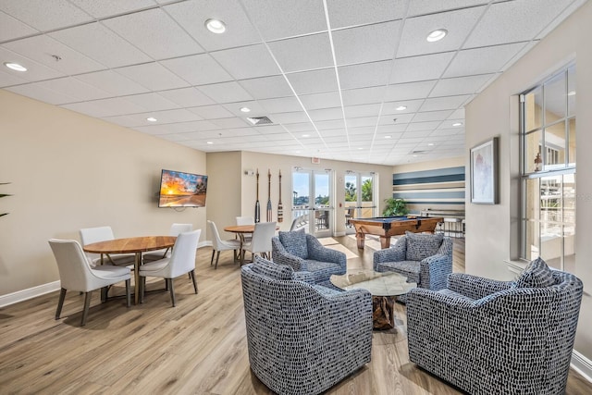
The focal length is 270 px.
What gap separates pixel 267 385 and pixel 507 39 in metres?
3.39

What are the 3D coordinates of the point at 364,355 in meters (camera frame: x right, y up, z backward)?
(0.52, -1.20, -2.02)

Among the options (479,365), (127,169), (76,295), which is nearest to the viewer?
(479,365)

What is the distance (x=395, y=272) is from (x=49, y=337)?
3689 millimetres

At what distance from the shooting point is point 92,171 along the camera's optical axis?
445 centimetres

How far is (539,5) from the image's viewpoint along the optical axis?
192 cm

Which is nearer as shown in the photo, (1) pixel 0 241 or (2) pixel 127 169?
(1) pixel 0 241

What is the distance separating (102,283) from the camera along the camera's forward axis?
9.57 feet

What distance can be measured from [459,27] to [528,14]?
465mm

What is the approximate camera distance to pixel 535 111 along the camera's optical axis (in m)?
2.77

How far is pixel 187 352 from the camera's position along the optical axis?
229 cm

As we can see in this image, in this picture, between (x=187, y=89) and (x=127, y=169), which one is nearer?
(x=187, y=89)

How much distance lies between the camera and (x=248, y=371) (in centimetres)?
205

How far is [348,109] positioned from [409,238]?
6.90 feet

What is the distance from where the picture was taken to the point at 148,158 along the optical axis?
557 cm

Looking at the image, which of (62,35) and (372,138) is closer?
(62,35)

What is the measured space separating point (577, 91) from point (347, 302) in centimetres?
238

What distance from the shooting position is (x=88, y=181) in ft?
14.3

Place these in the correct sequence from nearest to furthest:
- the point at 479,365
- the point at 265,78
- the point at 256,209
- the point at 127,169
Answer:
the point at 479,365 < the point at 265,78 < the point at 127,169 < the point at 256,209

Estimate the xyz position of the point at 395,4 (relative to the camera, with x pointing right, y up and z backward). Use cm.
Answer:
(71, 137, -189)

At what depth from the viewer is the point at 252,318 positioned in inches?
74.7

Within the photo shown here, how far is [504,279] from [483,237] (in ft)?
2.17

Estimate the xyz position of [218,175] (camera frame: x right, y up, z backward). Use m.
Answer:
(-2.15, 0.62, -7.43)
